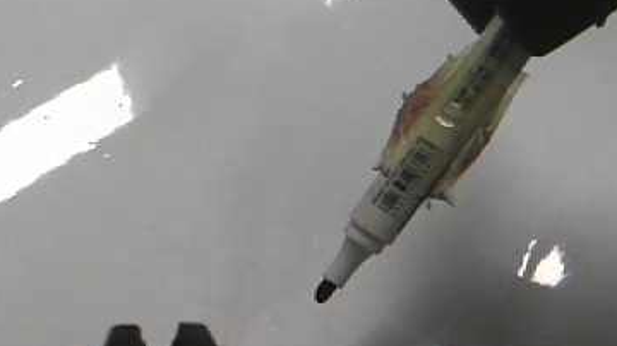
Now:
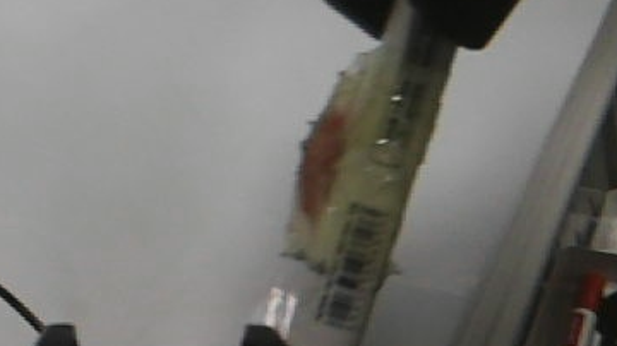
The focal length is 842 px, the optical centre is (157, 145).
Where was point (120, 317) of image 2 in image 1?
[363, 306]
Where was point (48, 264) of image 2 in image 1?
[310, 249]
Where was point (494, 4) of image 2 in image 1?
moved
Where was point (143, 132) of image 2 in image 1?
hidden
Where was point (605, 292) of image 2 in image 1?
out of view
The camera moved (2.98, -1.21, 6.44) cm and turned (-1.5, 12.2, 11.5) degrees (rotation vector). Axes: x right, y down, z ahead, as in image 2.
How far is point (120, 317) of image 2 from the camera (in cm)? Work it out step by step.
Same point in image 1: (363, 306)
Lens distortion: small
Without the rotation = (363, 306) rotated by (1.5, -12.2, -11.5) degrees = (205, 254)
Shift in x = 205 - 120 = 85 px
Pixels from centre = 205 - 157 = 48 px
Depth = (focal length × move right - pixels from centre × move ahead) / shift = (842 × 2.98 - 48 × 6.44) / 85 = (2509.16 - 309.12) / 85 = 2200.04 / 85 = 25.9 cm
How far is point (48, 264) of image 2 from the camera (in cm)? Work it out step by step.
Same point in image 1: (310, 249)
Lens distortion: small
Without the rotation = (310, 249) rotated by (1.5, -12.2, -11.5) degrees = (145, 211)
Shift in x = 145 - 48 = 97 px
Pixels from centre = 145 - 157 = -12 px
Depth = (focal length × move right - pixels from centre × move ahead) / shift = (842 × 2.98 - (-12) × 6.44) / 97 = (2509.16 - (-77.28)) / 97 = 2586.44 / 97 = 26.7 cm
